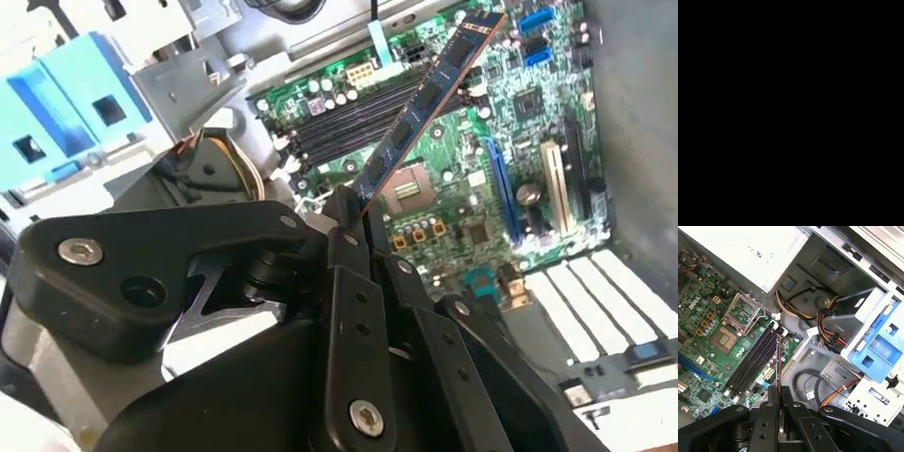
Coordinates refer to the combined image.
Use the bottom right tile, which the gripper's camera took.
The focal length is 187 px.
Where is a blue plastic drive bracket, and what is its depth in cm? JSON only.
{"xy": [881, 346], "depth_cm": 20.5}
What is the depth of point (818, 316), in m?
0.298
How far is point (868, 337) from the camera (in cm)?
20.5
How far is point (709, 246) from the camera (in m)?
0.197
